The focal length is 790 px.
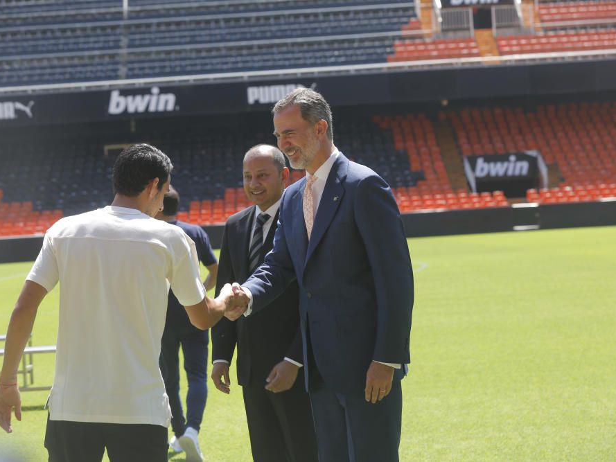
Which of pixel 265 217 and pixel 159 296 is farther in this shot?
pixel 265 217

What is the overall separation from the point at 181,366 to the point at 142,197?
5.68m

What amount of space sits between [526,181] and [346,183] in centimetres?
3064

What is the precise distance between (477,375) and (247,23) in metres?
29.3

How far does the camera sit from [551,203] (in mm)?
25416

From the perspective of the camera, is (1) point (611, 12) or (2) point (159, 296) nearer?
(2) point (159, 296)

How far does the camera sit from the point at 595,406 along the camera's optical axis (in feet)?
19.5

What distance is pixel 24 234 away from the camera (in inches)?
1046

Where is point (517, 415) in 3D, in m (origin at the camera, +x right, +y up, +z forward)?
(1.55, -1.37, 5.83)

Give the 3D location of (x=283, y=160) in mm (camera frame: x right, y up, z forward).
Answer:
(-132, 376, 4198)

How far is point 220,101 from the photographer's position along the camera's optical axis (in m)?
28.3

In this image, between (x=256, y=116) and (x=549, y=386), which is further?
(x=256, y=116)

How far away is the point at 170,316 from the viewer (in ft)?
17.7

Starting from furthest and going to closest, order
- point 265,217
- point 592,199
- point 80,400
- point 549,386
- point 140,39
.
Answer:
point 140,39, point 592,199, point 549,386, point 265,217, point 80,400

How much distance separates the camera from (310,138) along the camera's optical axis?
3266 mm

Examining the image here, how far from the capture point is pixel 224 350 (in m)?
4.07

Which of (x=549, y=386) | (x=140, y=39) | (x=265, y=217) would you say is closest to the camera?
(x=265, y=217)

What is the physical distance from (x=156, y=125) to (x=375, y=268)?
28613mm

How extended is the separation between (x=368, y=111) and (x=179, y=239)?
98.0 ft

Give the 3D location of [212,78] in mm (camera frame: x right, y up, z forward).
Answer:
(-3491, 5568, 28892)

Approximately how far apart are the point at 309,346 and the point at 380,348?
15.6 inches

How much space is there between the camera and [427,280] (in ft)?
46.7

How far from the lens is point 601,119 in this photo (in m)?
32.7
